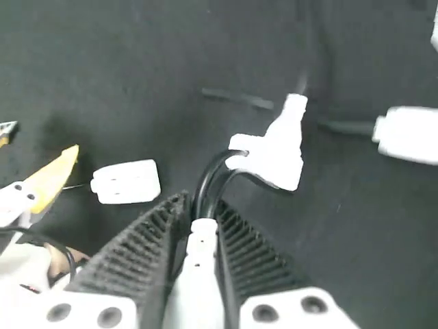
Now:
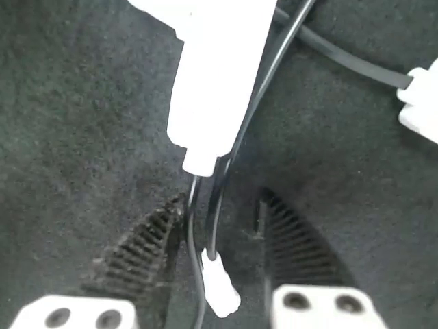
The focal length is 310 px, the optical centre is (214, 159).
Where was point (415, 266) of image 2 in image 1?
[437, 216]
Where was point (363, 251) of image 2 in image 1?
[397, 212]
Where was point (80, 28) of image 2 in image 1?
[216, 123]
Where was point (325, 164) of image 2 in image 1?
[352, 161]
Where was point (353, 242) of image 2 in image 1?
[388, 207]
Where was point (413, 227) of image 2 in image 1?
[421, 188]
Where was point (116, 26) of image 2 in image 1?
[232, 119]
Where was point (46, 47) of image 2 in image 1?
[202, 135]
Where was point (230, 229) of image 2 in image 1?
[309, 214]
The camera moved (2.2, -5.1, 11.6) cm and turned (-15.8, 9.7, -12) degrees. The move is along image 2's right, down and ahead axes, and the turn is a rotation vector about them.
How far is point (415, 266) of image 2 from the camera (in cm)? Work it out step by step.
In image 1: (437, 216)
Lens distortion: small
Corrected for the turn = (437, 216) rotated by (15.8, -9.7, 12) degrees = (355, 164)
Parallax in y = 164 - 266 = -102 px
Pixels from centre = 164 - 159 = 5 px
Depth = (focal length * move down - pixels from centre * move ahead) / parallax = (310 * (-5.1) - 5 * 11.6) / (-102) = (-1581 - 58) / (-102) = -1639 / (-102) = 16.1 cm
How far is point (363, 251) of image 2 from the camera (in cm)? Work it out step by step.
In image 1: (397, 212)
Lens distortion: small
Corrected for the turn = (397, 212) rotated by (15.8, -9.7, 12) degrees = (324, 154)
Parallax in y = 154 - 251 = -97 px
Pixels from centre = 154 - 159 = -5 px
Depth = (focal length * move down - pixels from centre * move ahead) / parallax = (310 * (-5.1) - (-5) * 11.6) / (-97) = (-1581 - (-58)) / (-97) = -1523 / (-97) = 15.7 cm
